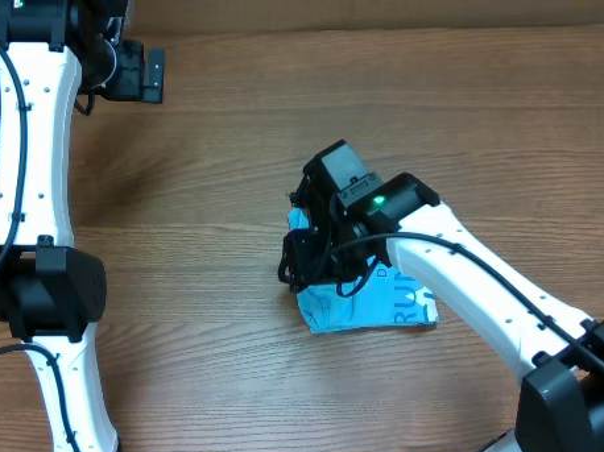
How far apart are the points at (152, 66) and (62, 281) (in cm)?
33.0
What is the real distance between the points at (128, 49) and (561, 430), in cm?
58.5
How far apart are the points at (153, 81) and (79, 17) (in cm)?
18.2
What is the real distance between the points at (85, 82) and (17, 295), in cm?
25.4
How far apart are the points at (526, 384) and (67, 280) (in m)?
0.363
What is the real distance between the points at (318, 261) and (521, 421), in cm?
30.9
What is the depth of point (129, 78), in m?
0.705
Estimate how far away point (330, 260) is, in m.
0.706
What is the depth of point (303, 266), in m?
0.715
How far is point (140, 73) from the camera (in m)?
0.704
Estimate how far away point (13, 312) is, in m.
0.553
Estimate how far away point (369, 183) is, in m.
0.639
